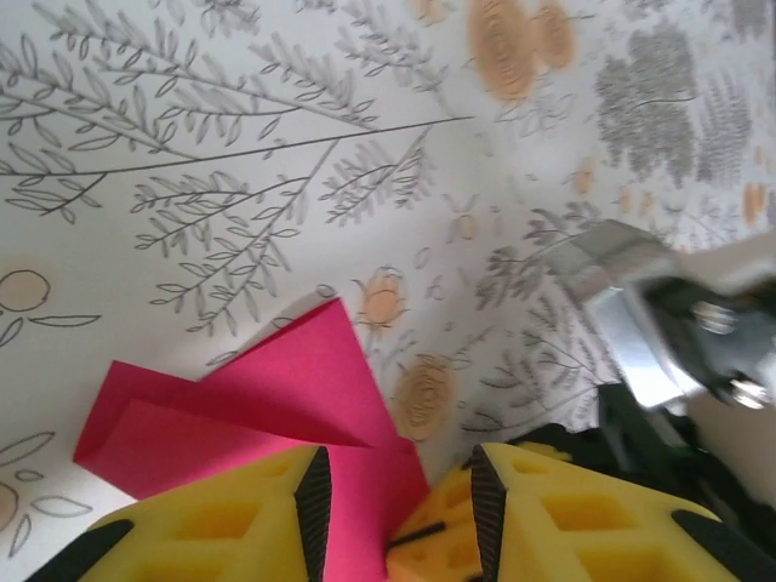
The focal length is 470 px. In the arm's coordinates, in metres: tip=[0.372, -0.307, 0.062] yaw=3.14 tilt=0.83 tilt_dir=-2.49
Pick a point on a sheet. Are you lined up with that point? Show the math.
Sheet: pixel (222, 166)
Spot straight below the gripper: (290, 422)
Error right in the image ≈ -0.019 m
Error up in the image ≈ 0.067 m
Image right, in the arm's axes = (cos(yaw), sin(yaw)) = (cos(3.14), sin(3.14)) = (-1.000, 0.002)
Image up, in the arm's axes = (-sin(yaw), cos(yaw)) = (-0.002, -1.000)
Move = error right · image right + error up · image up = -0.019 · (-1.000, 0.002) + 0.067 · (-0.002, -1.000) = (0.019, -0.067) m
New position = tip + move = (0.372, -0.307) + (0.019, -0.067) = (0.391, -0.374) m
Length of the move = √(0.019² + (-0.067)²) = 0.070 m
Lined up (within 0.02 m)? 0.070 ≥ 0.02, so no
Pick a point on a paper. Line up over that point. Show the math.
Paper: pixel (160, 433)
Spot straight below the gripper: (290, 422)
Error right in the image ≈ -0.033 m
Error up in the image ≈ 0.003 m
Image right, in the arm's axes = (cos(yaw), sin(yaw)) = (cos(3.14), sin(3.14)) = (-1.000, 0.002)
Image up, in the arm's axes = (-sin(yaw), cos(yaw)) = (-0.002, -1.000)
Move = error right · image right + error up · image up = -0.033 · (-1.000, 0.002) + 0.003 · (-0.002, -1.000) = (0.033, -0.003) m
New position = tip + move = (0.372, -0.307) + (0.033, -0.003) = (0.405, -0.310) m
Length of the move = √(0.033² + (-0.003)²) = 0.033 m
Lined up already (within 0.02 m)? 0.033 ≥ 0.02, so no
